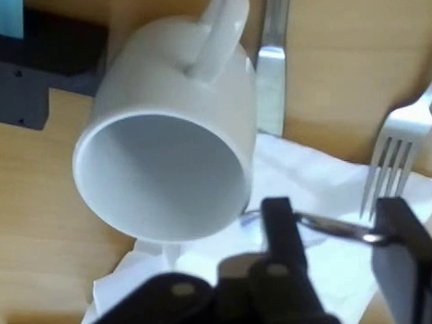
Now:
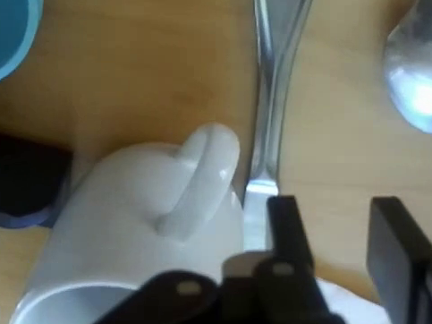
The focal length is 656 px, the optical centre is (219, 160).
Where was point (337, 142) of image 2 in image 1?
[333, 10]
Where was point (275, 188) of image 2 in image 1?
[282, 56]
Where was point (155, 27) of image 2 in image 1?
out of view
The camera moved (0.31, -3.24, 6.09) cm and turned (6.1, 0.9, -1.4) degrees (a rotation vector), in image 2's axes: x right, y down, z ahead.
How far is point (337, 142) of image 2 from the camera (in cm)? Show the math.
Same point in image 1: (333, 10)
Lens distortion: small
Without the rotation = (333, 10) rotated by (-6.1, -0.9, 1.4) degrees = (323, 85)
Disparity in y = 85 - 142 = -57 px
Pixels from centre = 85 - 160 = -75 px
Depth = (focal length × move down - pixels from centre × move ahead) / disparity = (656 × (-3.24) - (-75) × 6.09) / (-57) = (-2125.44 - (-456.75)) / (-57) = -1668.69 / (-57) = 29.3 cm
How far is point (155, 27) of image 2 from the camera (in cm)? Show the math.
Same point in image 1: out of view, so can't triangulate
Depth ≈ 27.1 cm
